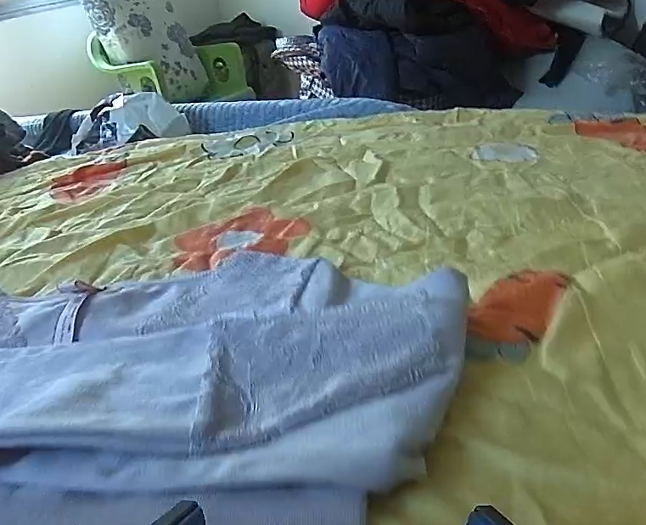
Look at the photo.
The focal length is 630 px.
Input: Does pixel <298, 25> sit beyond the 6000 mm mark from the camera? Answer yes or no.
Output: No
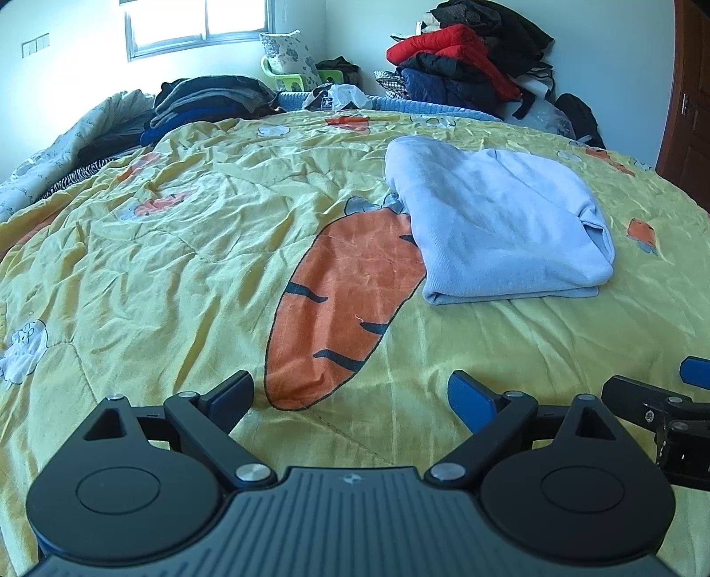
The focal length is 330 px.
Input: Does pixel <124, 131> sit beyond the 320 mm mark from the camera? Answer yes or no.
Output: Yes
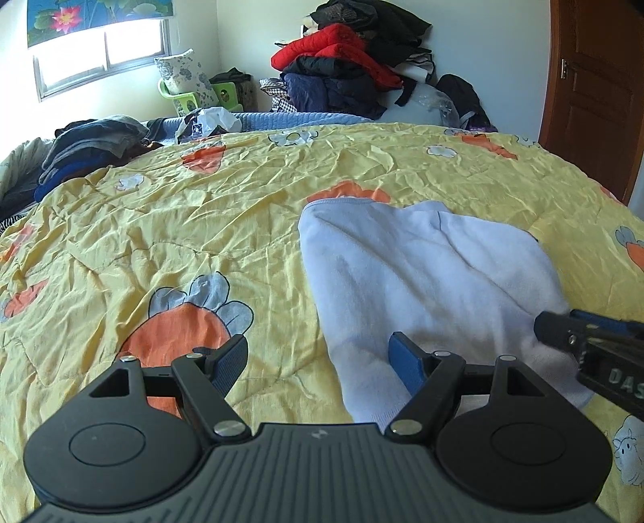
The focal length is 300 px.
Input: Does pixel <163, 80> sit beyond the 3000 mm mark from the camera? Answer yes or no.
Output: No
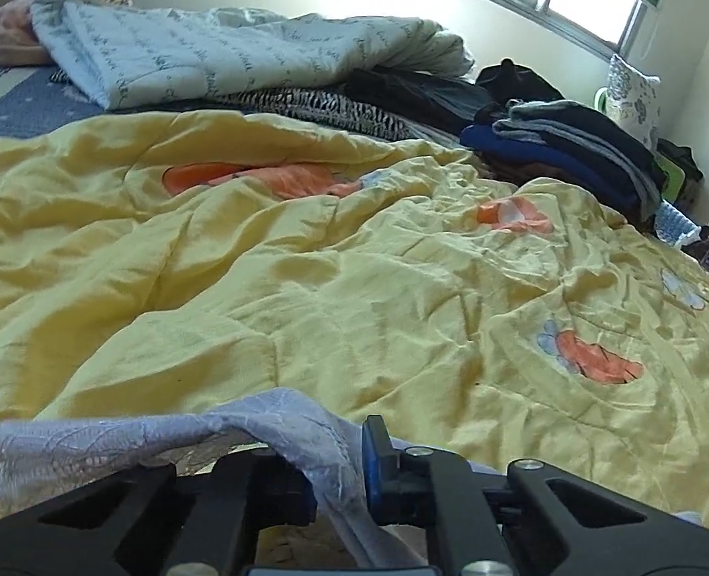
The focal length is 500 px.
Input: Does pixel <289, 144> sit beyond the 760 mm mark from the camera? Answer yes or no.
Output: No
